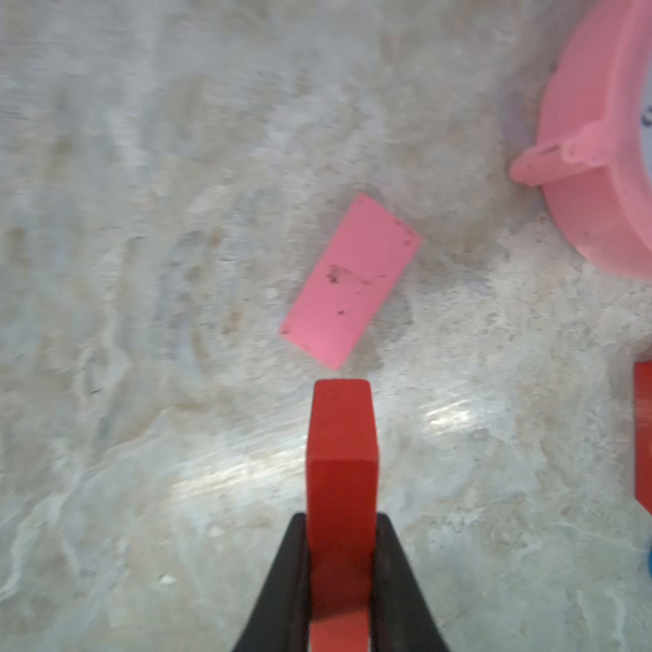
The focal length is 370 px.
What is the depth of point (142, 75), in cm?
14.6
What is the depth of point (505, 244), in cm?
15.1
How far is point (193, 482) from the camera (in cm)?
18.7
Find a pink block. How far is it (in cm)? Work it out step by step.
Location: (372, 248)
Opposite edges: (304, 349), (392, 215)
Span in the image = sqrt((392 - 304)^2 + (349 - 215)^2) = 160 px
Real span: about 6.0 cm
Depth = focal length * real span / span in the image = 370 * 6.0 / 160 = 13.9 cm
